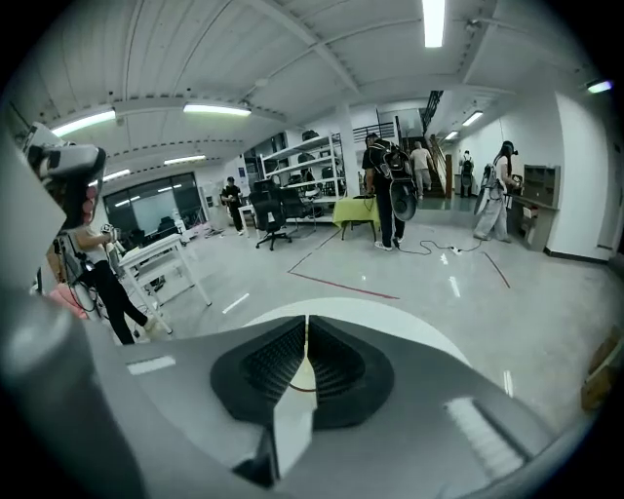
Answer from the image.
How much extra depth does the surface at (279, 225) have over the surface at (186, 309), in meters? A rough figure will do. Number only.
1.1

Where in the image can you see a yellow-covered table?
(358, 209)

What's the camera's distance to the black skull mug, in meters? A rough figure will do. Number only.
No black skull mug in this image.

